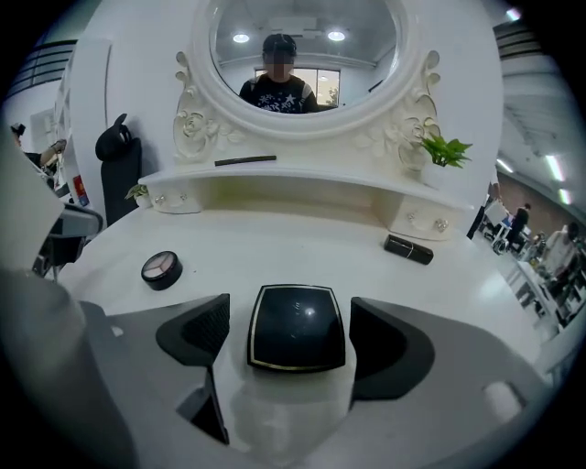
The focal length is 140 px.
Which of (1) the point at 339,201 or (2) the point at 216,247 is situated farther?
(1) the point at 339,201

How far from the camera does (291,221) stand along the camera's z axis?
0.244 m

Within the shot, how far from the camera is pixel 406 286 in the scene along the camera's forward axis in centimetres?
12.9

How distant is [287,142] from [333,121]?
102mm

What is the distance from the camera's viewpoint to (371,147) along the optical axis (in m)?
0.239

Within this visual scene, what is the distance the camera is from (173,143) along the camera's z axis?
27.6cm

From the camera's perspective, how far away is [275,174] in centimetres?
19.7

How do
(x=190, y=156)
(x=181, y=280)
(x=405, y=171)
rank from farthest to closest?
(x=190, y=156)
(x=405, y=171)
(x=181, y=280)

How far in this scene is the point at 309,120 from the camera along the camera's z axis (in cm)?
22.3

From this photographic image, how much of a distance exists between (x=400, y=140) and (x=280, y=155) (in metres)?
0.260

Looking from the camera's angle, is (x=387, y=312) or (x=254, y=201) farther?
(x=254, y=201)

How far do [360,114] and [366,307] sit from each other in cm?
30.9

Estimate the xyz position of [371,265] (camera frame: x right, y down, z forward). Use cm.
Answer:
(10.3, 4.3, 15.9)

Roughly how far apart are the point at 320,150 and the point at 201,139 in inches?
11.34

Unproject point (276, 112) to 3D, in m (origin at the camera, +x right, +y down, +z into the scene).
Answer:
(-0.029, -0.240, 0.228)

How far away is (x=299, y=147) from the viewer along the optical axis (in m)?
0.268

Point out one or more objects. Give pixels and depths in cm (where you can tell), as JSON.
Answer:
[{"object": "oval mirror", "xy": [301, 55]}, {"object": "dark lipstick tube", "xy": [408, 249], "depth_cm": 15.9}, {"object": "square black compact", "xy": [296, 341], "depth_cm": 8.4}, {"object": "small round eyeshadow compact", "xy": [161, 270]}, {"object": "leafy green plant", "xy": [444, 151]}, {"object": "raised shelf", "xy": [301, 182], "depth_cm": 30.4}]

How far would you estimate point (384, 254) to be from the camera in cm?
17.5
